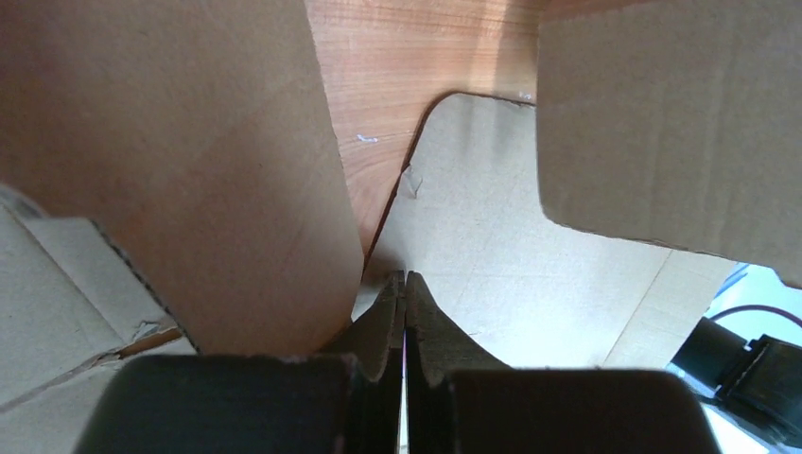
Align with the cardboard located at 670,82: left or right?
right
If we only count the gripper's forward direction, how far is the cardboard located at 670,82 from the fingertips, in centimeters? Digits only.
0.9
